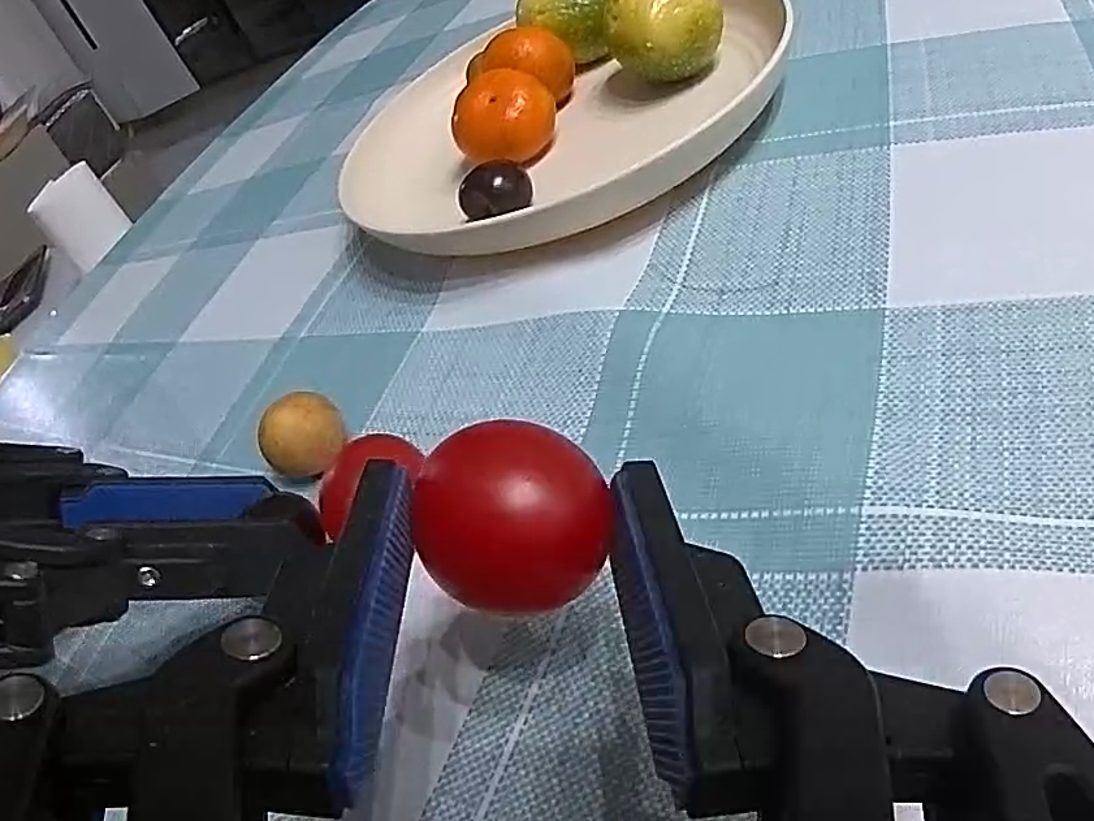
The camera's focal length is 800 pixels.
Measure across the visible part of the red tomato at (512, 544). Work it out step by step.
True size: about 3.0 cm
Opposite edges: (512, 420), (512, 614)
Size in pixels = 614 - 420 = 194 px
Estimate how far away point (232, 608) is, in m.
0.209
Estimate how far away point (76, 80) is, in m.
3.145
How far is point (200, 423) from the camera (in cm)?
29.2
